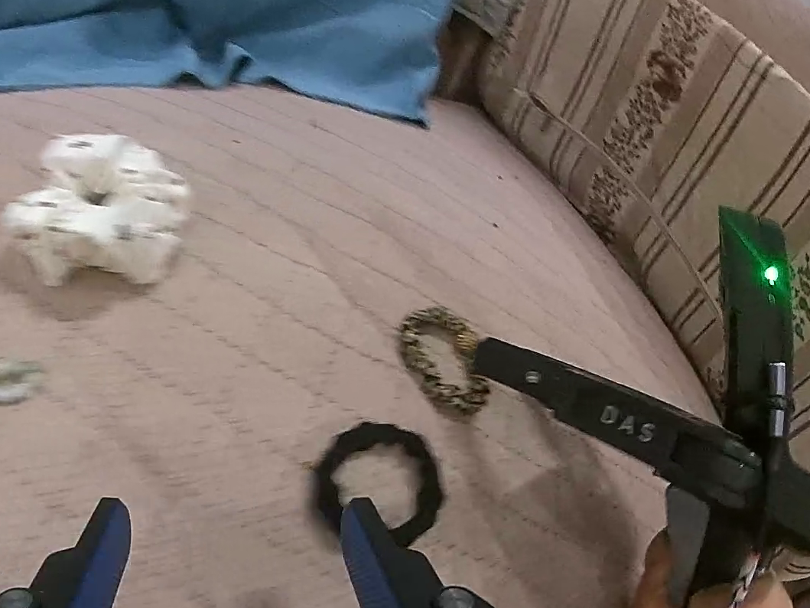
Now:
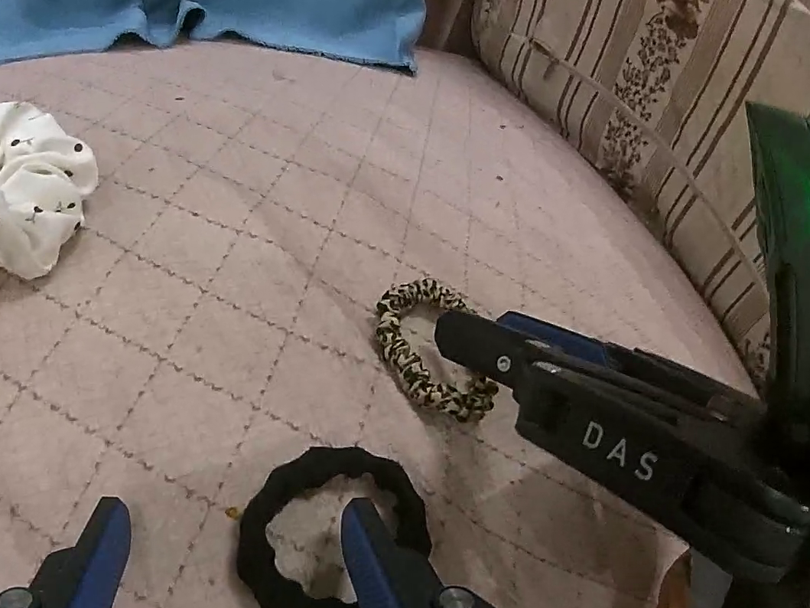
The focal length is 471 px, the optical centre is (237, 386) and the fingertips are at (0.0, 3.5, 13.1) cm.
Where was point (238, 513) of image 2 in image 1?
[309, 466]
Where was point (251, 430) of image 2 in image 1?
[315, 409]
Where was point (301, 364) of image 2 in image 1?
[348, 365]
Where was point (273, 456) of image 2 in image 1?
[332, 428]
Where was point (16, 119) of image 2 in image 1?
[121, 150]
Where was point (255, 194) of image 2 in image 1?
[305, 231]
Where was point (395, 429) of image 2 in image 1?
[417, 414]
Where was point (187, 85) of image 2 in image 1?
[241, 128]
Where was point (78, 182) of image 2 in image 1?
[177, 210]
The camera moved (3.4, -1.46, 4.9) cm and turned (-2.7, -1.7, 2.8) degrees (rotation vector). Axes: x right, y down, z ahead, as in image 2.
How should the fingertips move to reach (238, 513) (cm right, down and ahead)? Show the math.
Same point in image 1: (309, 466)
Lens distortion: small
Without the rotation = (309, 466) rotated by (2.7, 1.7, -2.8) degrees = (326, 440)
Shift in x = 326 − 238 = 88 px
Pixels from centre = 326 − 237 = 89 px
Depth = (focal length × move right − pixels from centre × move ahead) ÷ shift = (471 × 3.4 − 89 × 4.9) ÷ 88 = (1601.4 − 436.1) ÷ 88 = 1165.3 ÷ 88 = 13.2 cm
Right of the camera = (x − centre x) × depth ÷ focal length = (238 − 237) × 13.2 ÷ 471 = 0.0 cm
Down from the camera = (y − centre y) × depth ÷ focal length = (513 − 386) × 13.2 ÷ 471 = 3.6 cm
From the fingertips = (right, down, depth) − fingertips = (0.0, 3.6, 13.2) − (0.0, 3.5, 13.1) = (0.0, 0.1, 0.1) cm
Between the fingers? yes
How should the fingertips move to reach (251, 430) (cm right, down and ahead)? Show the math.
Same point in image 1: (315, 409)
Lens distortion: small
Without the rotation = (315, 409) rotated by (2.7, 1.7, -2.8) degrees = (330, 383)
Shift in x = 330 − 251 = 79 px
Pixels from centre = 330 − 237 = 93 px
Depth = (focal length × move right − pixels from centre × move ahead) ÷ shift = (471 × 3.4 − 93 × 4.9) ÷ 79 = (1601.4 − 455.7) ÷ 79 = 1145.7 ÷ 79 = 14.5 cm
Right of the camera = (x − centre x) × depth ÷ focal length = (251 − 237) × 14.5 ÷ 471 = 0.4 cm
Down from the camera = (y − centre y) × depth ÷ focal length = (430 − 386) × 14.5 ÷ 471 = 1.4 cm
From the fingertips = (right, down, depth) − fingertips = (0.4, 1.4, 14.5) − (0.0, 3.5, 13.1) = (0.4, -2.1, 1.4) cm
Between the fingers? no
